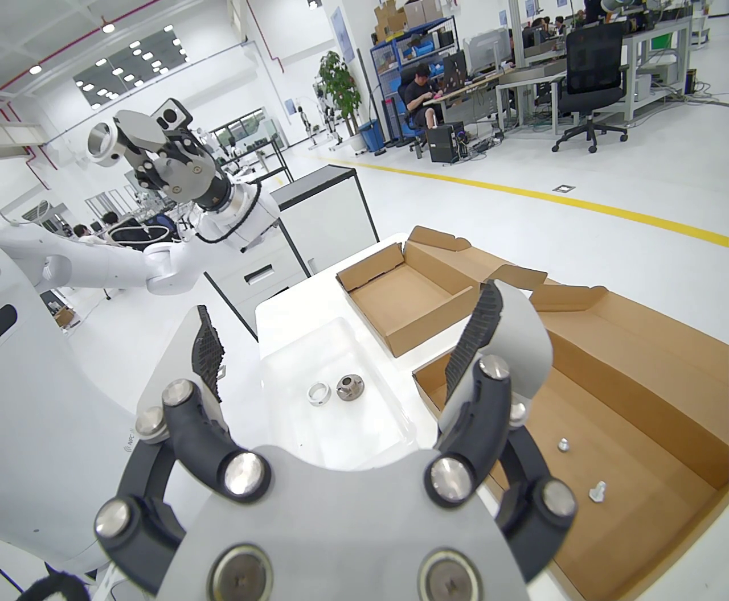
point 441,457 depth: 0.06 metres
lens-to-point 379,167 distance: 4.56 metres
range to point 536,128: 3.38 metres
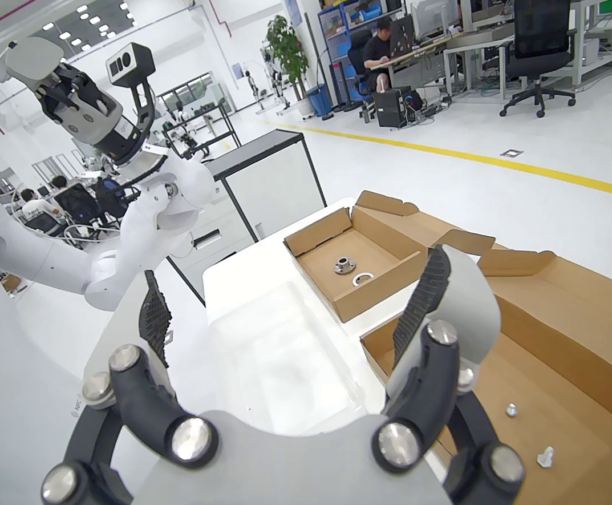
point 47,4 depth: 4.19 metres
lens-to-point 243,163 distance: 1.06 metres
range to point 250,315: 0.68 metres
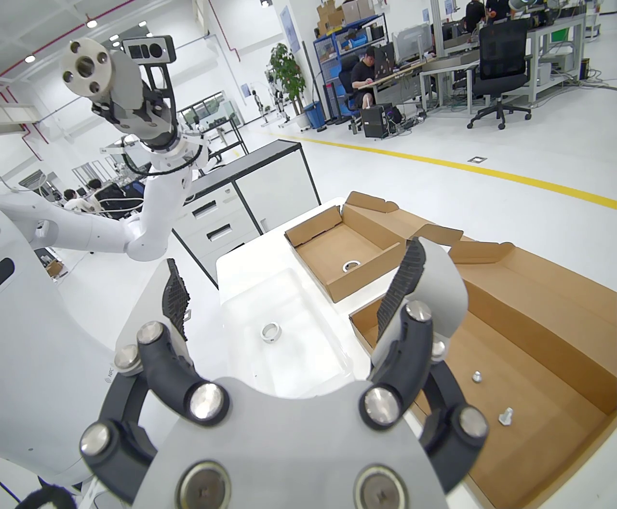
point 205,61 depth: 5.39 metres
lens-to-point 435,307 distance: 0.08 metres
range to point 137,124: 0.31 metres
